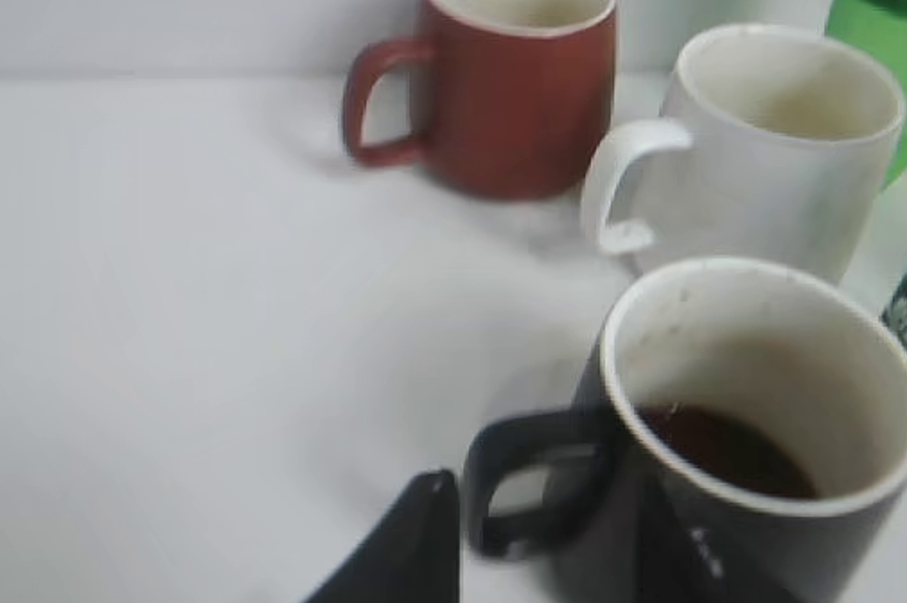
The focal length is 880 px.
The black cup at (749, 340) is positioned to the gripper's right.
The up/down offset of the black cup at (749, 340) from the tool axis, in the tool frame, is 0.029 m down.
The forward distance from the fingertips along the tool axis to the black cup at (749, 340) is 0.141 m.
